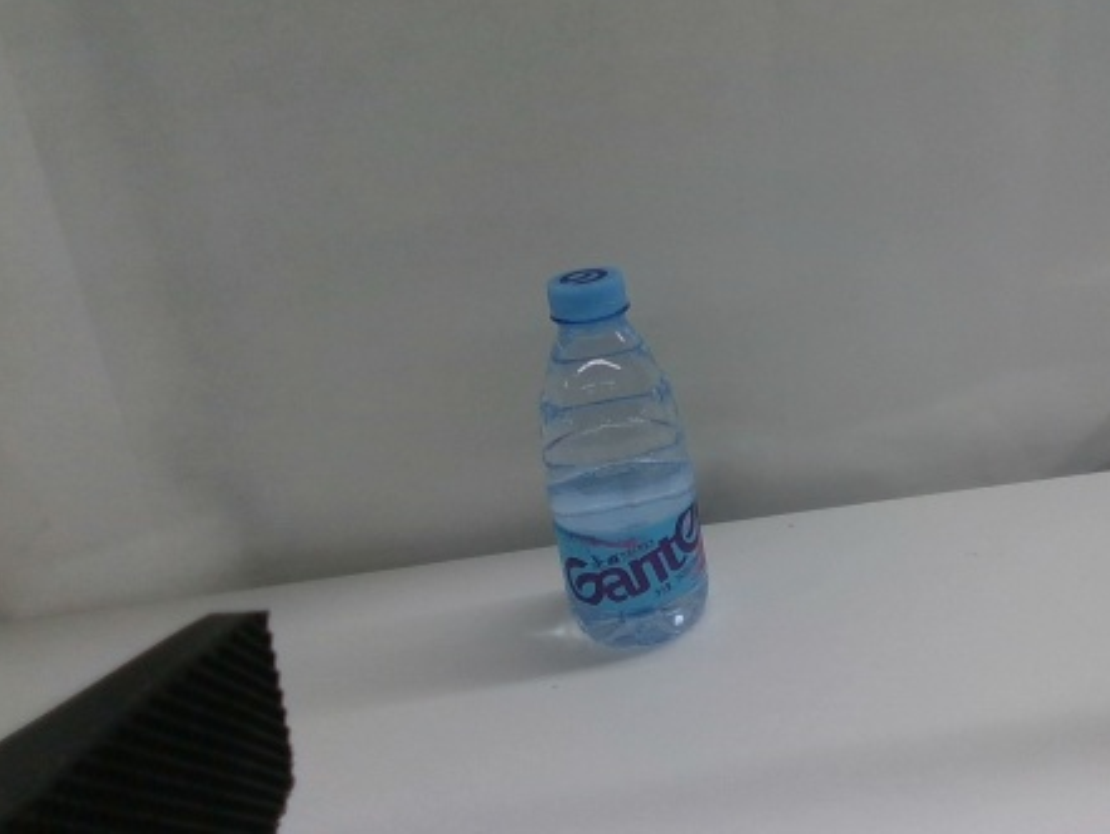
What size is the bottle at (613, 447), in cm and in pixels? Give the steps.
Physical size ≈ 16.7 cm
Endpoints: (584, 271), (647, 645)
Size in pixels = √((647 - 584)² + (645 - 271)²) = 379 px
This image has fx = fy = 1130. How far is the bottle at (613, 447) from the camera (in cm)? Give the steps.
Distance = focal length × physical size / size in pixels = 1130 × 16.7 / 379 = 49.8 cm
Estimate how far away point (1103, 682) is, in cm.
44.4
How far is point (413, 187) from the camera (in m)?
0.563
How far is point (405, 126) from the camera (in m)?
0.552
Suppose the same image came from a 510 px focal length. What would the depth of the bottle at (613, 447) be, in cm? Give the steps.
Distance = focal length × physical size / size in pixels = 510 × 16.7 / 379 = 22.5 cm
